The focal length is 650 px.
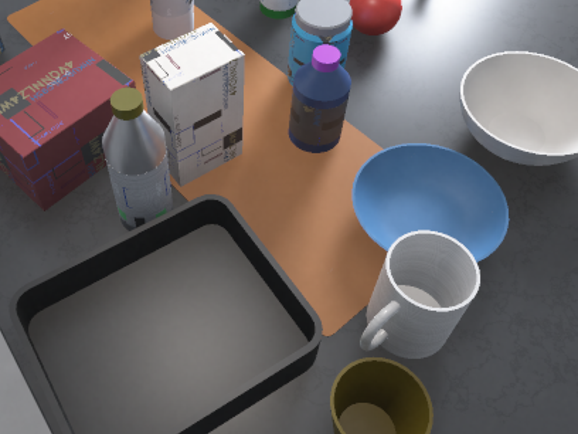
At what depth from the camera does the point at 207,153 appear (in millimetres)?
750

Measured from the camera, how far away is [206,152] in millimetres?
746

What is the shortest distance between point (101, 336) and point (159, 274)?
90 millimetres

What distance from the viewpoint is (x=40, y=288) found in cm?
63.1

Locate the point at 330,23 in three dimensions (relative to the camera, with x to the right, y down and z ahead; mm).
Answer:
(48, -228, 771)

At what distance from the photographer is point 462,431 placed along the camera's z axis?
0.637m

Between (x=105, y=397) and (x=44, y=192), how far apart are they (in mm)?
241

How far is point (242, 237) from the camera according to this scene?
69.4 cm

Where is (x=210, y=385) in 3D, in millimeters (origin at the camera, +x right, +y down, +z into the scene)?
(-77, 161, 634)

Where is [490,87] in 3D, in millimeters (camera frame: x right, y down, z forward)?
(252, -165, 858)

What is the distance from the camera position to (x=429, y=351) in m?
0.661

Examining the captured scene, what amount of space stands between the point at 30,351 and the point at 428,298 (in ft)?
1.310

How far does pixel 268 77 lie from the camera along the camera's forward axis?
87.6 cm

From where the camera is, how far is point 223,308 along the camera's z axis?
0.680m

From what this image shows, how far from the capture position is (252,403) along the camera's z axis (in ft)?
2.055
